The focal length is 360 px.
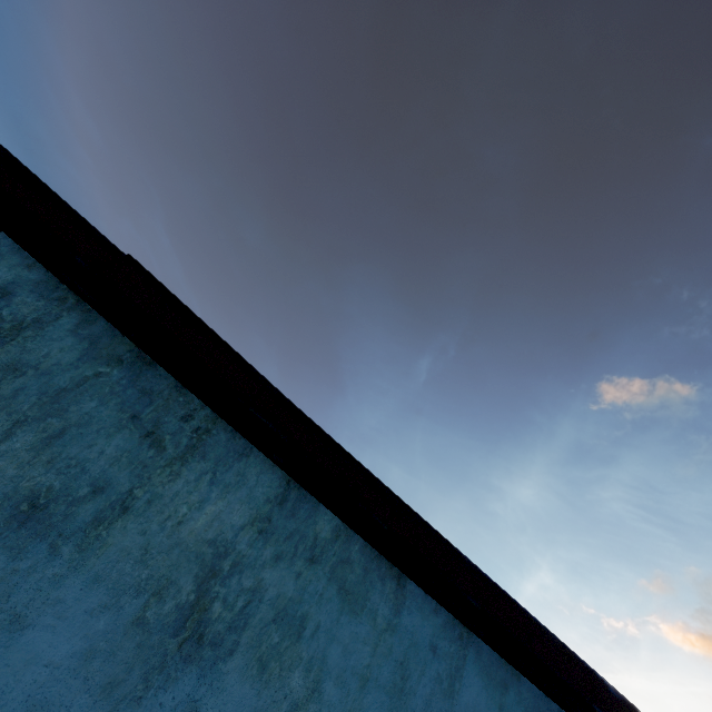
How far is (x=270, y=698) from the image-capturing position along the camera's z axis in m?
1.36

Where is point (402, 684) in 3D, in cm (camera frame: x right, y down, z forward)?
(21, 149, 161)

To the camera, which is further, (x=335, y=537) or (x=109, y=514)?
(x=335, y=537)

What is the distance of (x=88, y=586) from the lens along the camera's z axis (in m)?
1.24

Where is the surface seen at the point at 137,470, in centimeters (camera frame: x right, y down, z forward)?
(-88, 46, 144)

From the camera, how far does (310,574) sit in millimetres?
1604

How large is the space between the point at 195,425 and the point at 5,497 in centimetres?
64

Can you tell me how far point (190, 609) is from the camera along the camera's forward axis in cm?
135

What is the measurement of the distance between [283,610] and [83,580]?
29.4 inches

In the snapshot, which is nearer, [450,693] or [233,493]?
[233,493]

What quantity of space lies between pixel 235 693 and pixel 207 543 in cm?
53

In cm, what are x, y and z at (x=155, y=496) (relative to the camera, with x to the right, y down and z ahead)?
(-81, 57, 143)

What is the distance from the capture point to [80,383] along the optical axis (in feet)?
4.79

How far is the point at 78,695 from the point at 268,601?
628 millimetres

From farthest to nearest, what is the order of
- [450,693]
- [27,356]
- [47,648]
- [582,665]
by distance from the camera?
1. [582,665]
2. [450,693]
3. [27,356]
4. [47,648]

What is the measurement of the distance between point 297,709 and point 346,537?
630mm

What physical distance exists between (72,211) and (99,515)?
1343 millimetres

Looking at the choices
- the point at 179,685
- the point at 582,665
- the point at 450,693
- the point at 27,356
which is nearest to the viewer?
the point at 179,685

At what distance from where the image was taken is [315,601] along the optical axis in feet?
5.15

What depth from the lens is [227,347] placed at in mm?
1745

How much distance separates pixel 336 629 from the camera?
1566mm

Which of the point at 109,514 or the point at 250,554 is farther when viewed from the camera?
the point at 250,554

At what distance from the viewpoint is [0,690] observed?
3.47 feet
